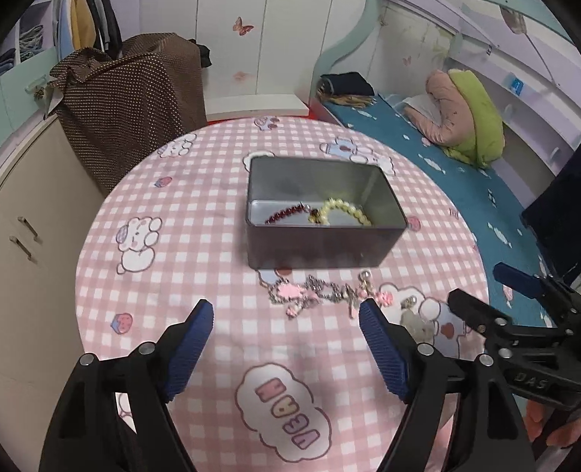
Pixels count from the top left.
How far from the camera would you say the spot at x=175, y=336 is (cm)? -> Roughly 7.8 cm from the viewpoint.
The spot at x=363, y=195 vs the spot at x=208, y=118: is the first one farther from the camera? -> No
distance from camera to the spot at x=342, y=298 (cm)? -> Approximately 21.6 cm.
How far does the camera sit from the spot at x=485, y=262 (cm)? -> Close to 63.7 cm.
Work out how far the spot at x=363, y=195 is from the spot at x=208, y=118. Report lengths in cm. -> Somewhere around 118.4 cm.
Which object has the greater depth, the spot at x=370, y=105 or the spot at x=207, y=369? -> The farther one is the spot at x=370, y=105.
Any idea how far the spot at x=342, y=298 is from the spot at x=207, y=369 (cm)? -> roughly 14.1 cm
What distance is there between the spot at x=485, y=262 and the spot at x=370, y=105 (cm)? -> About 123.0 cm, straight-line.
